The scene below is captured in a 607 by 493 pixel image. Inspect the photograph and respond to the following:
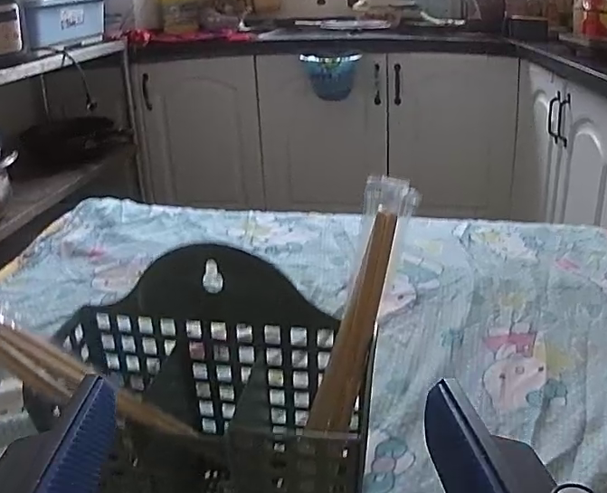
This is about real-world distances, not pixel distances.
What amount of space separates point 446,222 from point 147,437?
523mm

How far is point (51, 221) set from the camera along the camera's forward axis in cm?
149.8

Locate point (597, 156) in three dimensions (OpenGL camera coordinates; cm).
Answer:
(56.6, 17.1, -95.1)

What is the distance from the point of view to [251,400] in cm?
27.5

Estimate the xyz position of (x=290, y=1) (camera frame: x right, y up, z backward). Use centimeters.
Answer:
(-4.2, 97.8, -207.1)

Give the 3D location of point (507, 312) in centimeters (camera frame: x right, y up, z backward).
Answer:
(19.0, -6.1, -49.0)

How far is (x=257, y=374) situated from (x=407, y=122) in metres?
1.479

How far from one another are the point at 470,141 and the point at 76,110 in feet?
4.356

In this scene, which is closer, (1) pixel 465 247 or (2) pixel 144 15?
(1) pixel 465 247

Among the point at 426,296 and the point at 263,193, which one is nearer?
the point at 426,296

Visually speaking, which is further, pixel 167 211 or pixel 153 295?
pixel 167 211

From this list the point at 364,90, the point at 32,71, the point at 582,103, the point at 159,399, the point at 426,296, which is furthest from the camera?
the point at 364,90

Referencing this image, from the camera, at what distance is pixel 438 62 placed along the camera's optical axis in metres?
1.564

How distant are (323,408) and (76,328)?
5.88 inches

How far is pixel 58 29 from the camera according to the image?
138.6 cm

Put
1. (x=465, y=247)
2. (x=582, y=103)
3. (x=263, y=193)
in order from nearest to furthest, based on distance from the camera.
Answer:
(x=465, y=247)
(x=582, y=103)
(x=263, y=193)

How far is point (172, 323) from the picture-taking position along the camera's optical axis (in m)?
0.309

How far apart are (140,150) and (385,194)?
1.680m

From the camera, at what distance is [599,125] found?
0.929m

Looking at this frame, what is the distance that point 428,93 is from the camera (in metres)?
1.606

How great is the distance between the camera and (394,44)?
1564mm

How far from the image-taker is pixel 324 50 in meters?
1.599

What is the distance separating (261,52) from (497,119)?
2.467 ft
